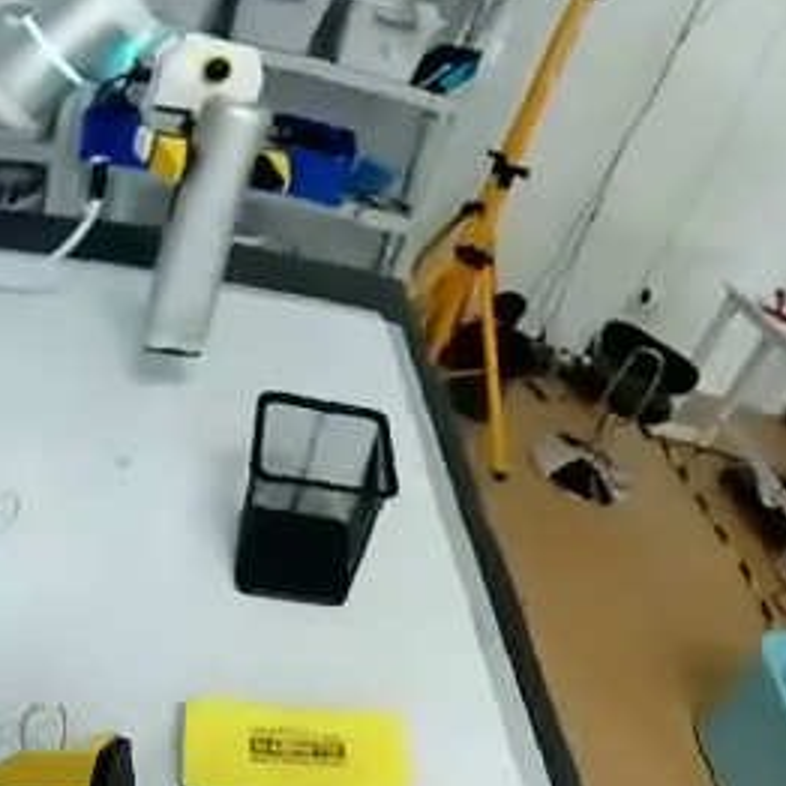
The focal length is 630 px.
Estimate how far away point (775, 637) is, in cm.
133.1
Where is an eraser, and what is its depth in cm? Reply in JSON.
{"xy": [295, 754], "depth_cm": 26.3}
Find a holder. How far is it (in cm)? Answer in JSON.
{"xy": [313, 499], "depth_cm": 31.5}
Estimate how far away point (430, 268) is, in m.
2.301
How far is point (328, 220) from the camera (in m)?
2.109
